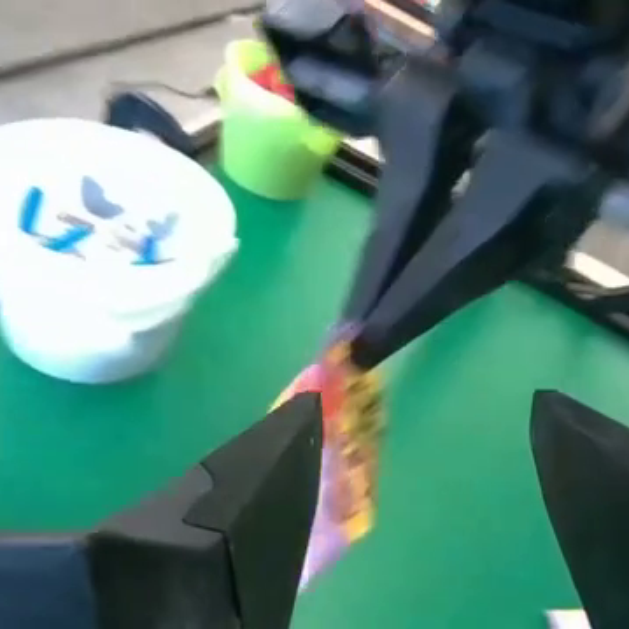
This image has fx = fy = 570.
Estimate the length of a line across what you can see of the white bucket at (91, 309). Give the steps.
Real size ≈ 15.9 cm
Opposite edges: (4, 337), (140, 135)
Size in pixels = √((140 − 4)² + (337 − 135)²) = 244 px
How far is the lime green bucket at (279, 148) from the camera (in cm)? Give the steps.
Real size ≈ 14.5 cm
Opposite edges: (217, 73), (309, 188)
Size in pixels = √((309 − 217)² + (188 − 73)²) = 147 px
Depth = focal length × real size / size in pixels = 570 × 14.5 / 147 = 56.2 cm
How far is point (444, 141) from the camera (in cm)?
16.4
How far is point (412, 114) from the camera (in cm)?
16.3
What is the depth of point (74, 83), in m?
2.239
